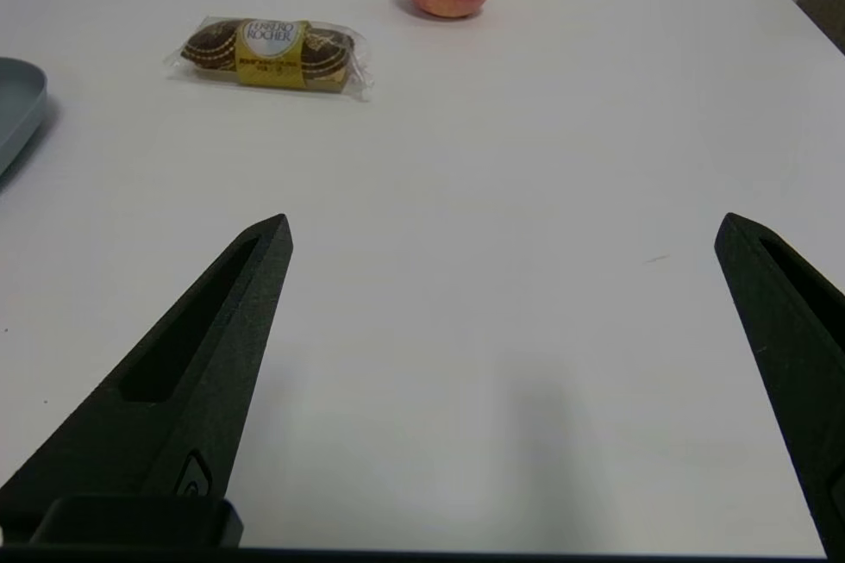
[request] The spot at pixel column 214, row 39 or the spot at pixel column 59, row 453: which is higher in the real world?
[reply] The spot at pixel column 59, row 453.
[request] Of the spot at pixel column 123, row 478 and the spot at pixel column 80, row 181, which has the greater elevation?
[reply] The spot at pixel column 123, row 478.
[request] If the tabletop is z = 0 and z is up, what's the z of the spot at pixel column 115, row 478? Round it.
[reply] 5 inches.
